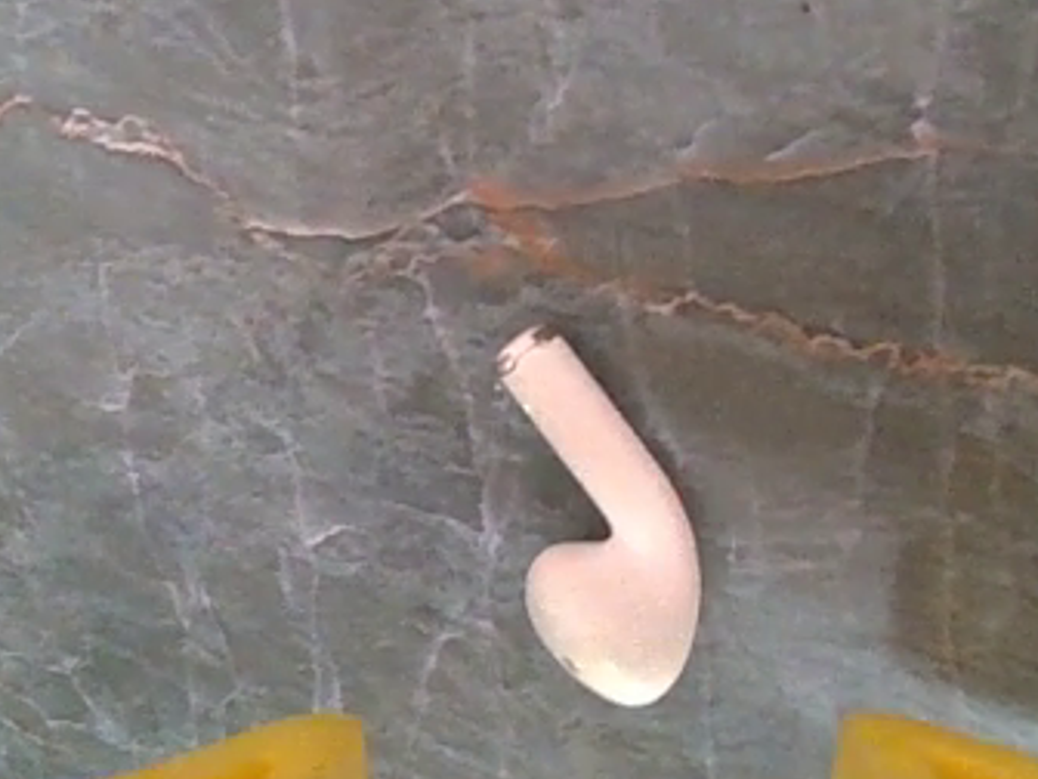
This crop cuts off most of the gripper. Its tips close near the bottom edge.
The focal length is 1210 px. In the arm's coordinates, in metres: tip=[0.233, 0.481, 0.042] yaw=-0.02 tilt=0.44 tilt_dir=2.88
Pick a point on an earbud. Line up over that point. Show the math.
Earbud: pixel (616, 604)
Spot straight below the gripper: (681, 646)
Offset right in the picture ≈ -0.006 m
Offset up in the picture ≈ 0.003 m
Picture right, in the arm's axes = (cos(yaw), sin(yaw)) = (cos(-0.02), sin(-0.02)) = (1.000, -0.020)
Picture up, in the arm's axes = (-sin(yaw), cos(yaw)) = (0.020, 1.000)
Move = offset right × picture right + offset up × picture up = -0.006 × (1.000, -0.020) + 0.003 × (0.020, 1.000) = (-0.006, 0.003) m
Target = tip + move = (0.233, 0.481) + (-0.006, 0.003) = (0.227, 0.484) m
Length of the move = √((-0.006)² + 0.003²) = 0.007 m
Lined up before moving (within 0.02 m)? 0.007 < 0.02, so yes
